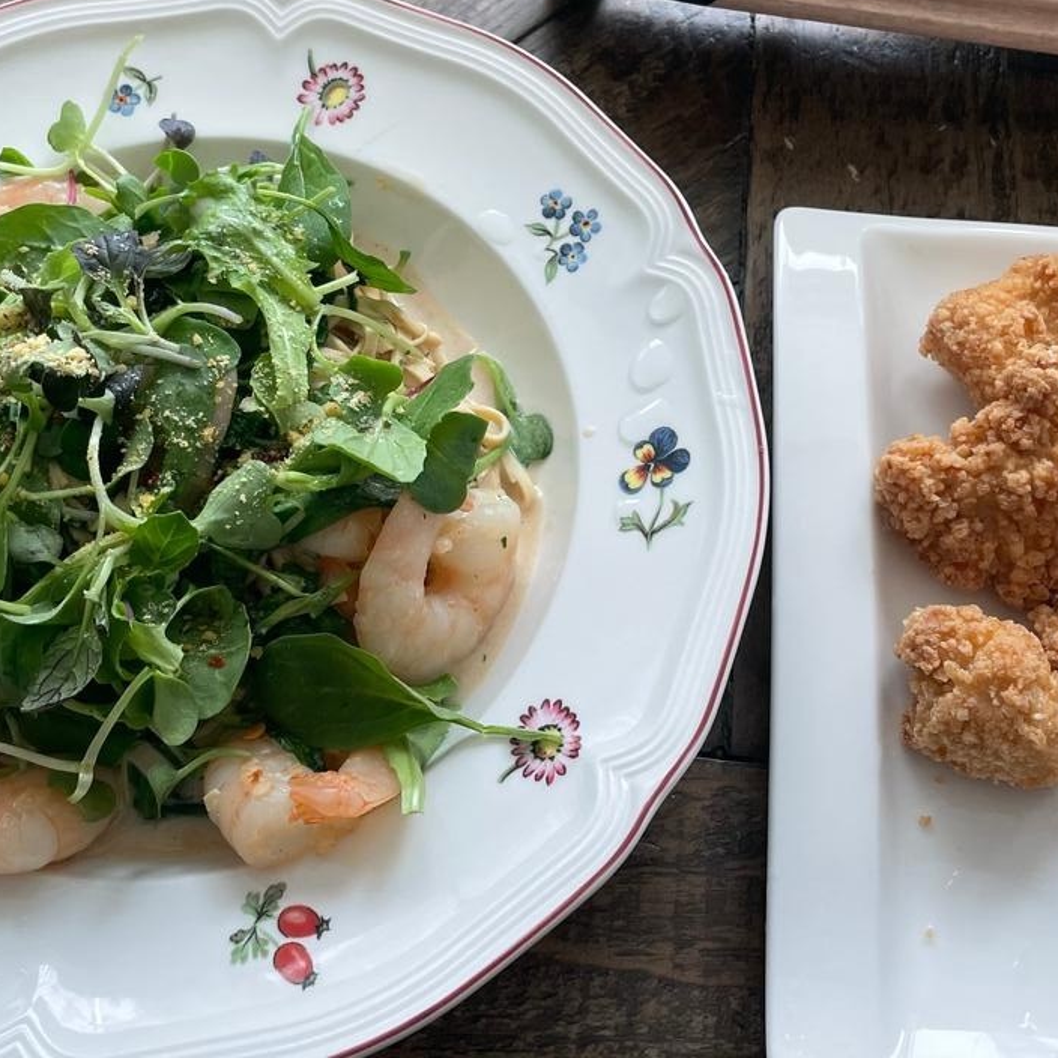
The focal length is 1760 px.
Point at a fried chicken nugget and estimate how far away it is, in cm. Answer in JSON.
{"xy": [1045, 496], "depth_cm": 38.0}
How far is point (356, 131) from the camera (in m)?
0.412
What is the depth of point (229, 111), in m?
0.413
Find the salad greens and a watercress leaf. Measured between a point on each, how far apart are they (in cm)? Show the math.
Salad greens: at (126, 475), depth ≈ 36.3 cm
Watercress leaf: at (335, 695), depth ≈ 35.4 cm
Offset across the image ≈ 6.2 cm
Depth offset = 36.3 - 35.4 = 0.9 cm
Distance = √(offset across the image² + depth offset²) = √(6.2² + 0.9²) = 6.3 cm
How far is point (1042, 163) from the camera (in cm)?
45.9
